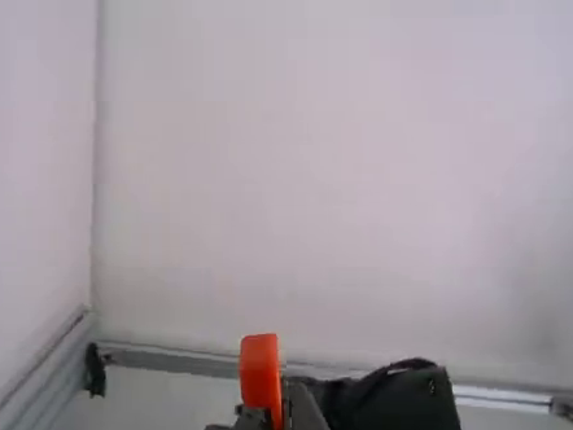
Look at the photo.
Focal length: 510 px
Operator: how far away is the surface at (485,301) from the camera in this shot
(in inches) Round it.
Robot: 39 inches
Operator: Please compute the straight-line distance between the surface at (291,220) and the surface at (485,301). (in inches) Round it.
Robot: 16 inches
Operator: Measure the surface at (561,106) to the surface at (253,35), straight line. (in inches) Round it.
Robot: 22 inches
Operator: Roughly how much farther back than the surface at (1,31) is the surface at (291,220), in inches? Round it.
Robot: 14 inches
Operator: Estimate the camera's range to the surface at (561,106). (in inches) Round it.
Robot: 36 inches
